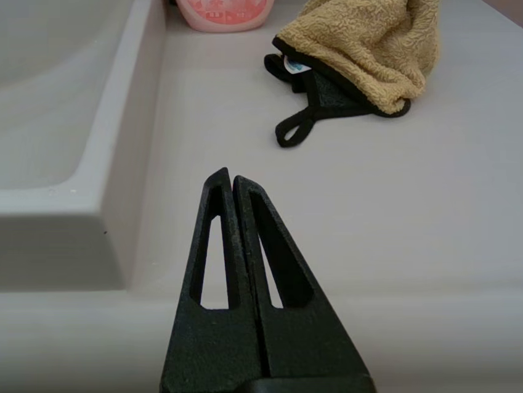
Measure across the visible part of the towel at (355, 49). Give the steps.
Actual span ≈ 12.1 cm
Opposite edges: (279, 49), (438, 49)
Apparent span = 438 - 279 = 159 px
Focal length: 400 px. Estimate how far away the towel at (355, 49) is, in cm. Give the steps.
Distance from the camera = focal length · actual span / apparent span = 400 · 12.1 / 159 = 30.4 cm
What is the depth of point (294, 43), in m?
0.32
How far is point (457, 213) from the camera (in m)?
0.24
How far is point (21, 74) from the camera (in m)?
0.41
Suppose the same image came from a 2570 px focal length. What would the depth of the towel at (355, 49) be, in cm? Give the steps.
Distance from the camera = focal length · actual span / apparent span = 2570 · 12.1 / 159 = 195.6 cm
